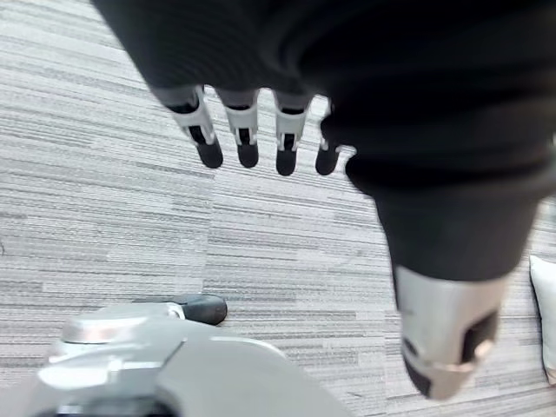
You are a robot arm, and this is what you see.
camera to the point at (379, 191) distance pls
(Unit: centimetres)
5 cm.

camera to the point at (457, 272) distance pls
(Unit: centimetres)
8 cm.

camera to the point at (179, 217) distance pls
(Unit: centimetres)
58 cm.

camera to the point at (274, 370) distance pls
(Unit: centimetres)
16 cm.

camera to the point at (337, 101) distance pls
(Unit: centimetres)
5 cm.

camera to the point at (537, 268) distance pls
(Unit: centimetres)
92 cm.

